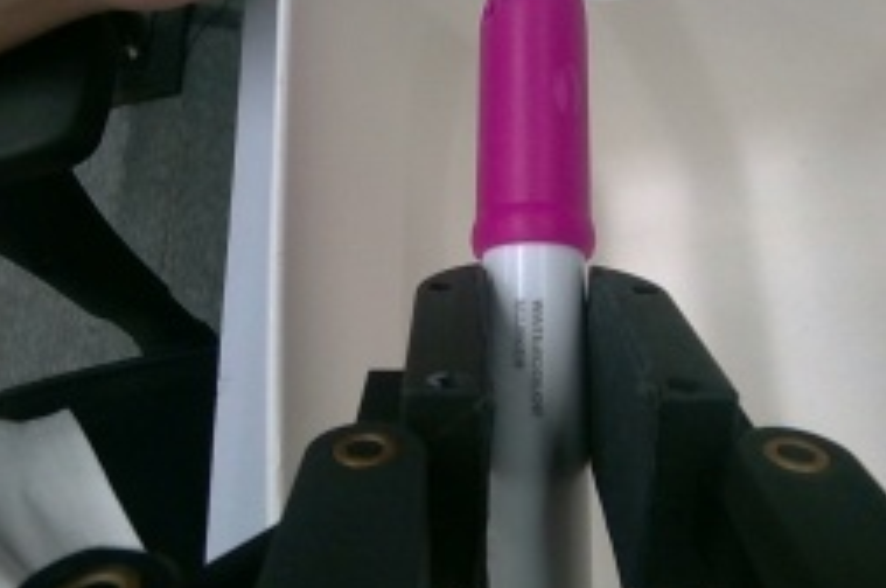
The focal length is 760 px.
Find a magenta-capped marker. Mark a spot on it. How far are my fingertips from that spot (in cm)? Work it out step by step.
Where the fingertips would meet: pixel (518, 332), depth ≈ 11.2 cm
Magenta-capped marker: pixel (534, 211), depth ≈ 10.7 cm
Forward = object depth − fingertip depth = 10.7 − 11.2 = -0.5 cm
Right of the fingertips ≈ 0.2 cm
Down from the fingertips ≈ -1.7 cm
Straight-line distance = √(forward² + right² + down²) = √((-0.5)² + 0.2² + (-1.7)²) = 1.8 cm
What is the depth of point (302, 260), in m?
0.11
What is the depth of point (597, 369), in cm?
9.7
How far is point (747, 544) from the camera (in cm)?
6.4
